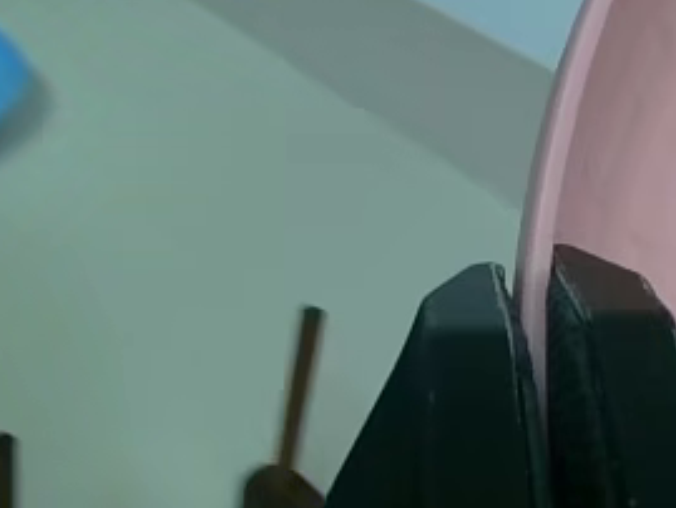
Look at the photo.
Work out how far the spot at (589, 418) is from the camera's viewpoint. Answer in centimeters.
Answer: Roughly 7.0 cm.
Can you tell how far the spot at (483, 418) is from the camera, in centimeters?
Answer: Roughly 6.8 cm.
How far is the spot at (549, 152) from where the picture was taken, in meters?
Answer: Roughly 0.090 m.
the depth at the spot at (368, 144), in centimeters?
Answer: Roughly 61.8 cm.
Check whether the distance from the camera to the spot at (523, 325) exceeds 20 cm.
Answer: Nope.
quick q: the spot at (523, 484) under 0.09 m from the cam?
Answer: Yep.
